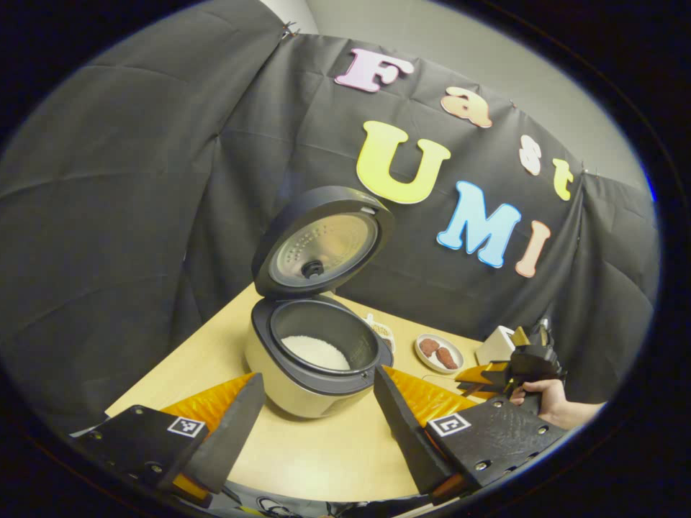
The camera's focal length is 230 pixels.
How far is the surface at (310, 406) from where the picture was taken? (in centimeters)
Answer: 28.5 centimetres
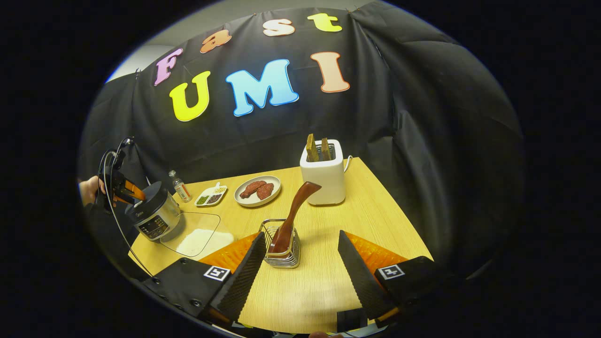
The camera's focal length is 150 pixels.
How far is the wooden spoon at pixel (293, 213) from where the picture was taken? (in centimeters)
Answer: 25.9 centimetres
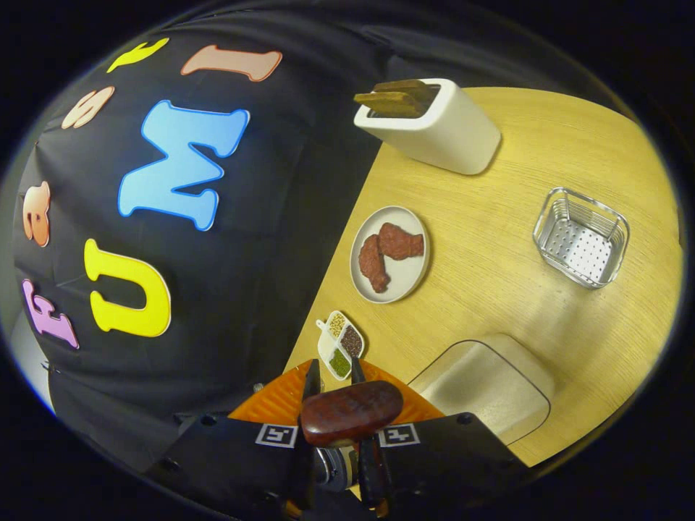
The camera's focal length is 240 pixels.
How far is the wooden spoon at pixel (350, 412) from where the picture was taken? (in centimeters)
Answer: 6.2 centimetres
